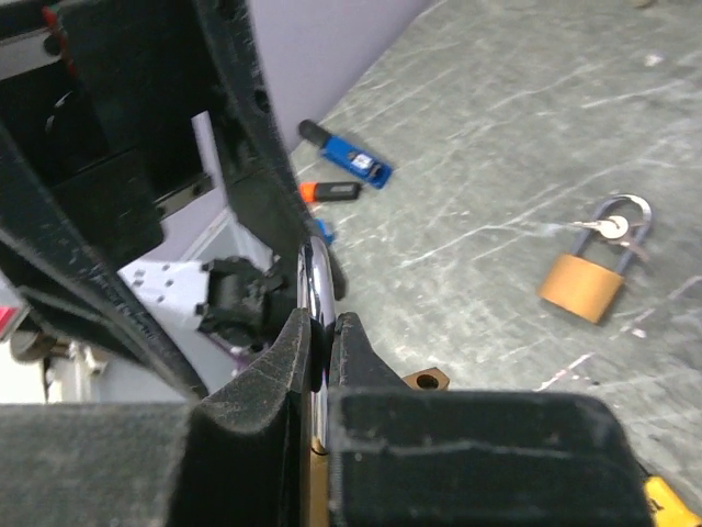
From the camera, how far is the surface at (169,33)? Use inches. Just the number. Answer: 6.4
What distance is the surface at (566,23) from the camera at? Use inches. Just the number. Answer: 20.2
farther from camera: the surface at (462,174) than the surface at (653,137)? True or false? Answer: True.
I'd like the distance from the camera to the surface at (0,449). Use inches. Just the number. Answer: 1.2
The surface at (656,110) to the surface at (566,23), how far? Use inches. Just the number. Answer: 6.2
Camera distance of the surface at (129,129)? Use inches. Just the number. Answer: 6.7
